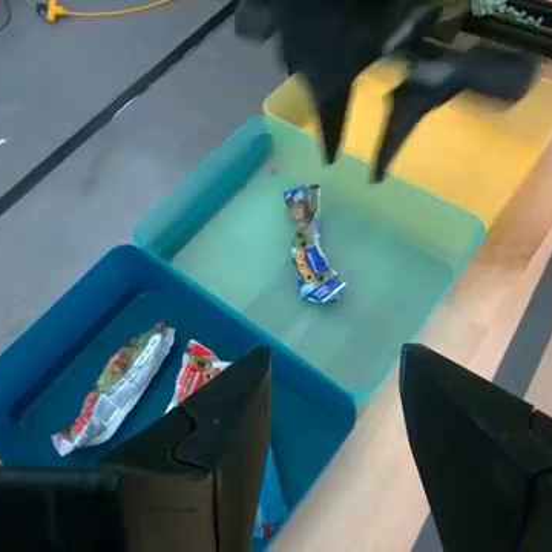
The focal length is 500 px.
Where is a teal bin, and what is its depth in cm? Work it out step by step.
Pixel: (402, 239)
Edges: (207, 159), (427, 318)
Apparent size = √((427 - 207)² + (318 - 159)²) = 271 px
Actual size ≈ 25.6 cm
Depth = focal length · actual size / apparent size = 500 · 25.6 / 271 = 47.2 cm
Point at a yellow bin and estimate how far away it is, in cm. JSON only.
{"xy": [474, 147], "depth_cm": 52.9}
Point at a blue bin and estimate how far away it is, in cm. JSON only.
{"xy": [23, 397], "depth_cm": 42.5}
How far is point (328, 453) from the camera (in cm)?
38.4
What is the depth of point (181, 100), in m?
1.954
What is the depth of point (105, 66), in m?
2.129
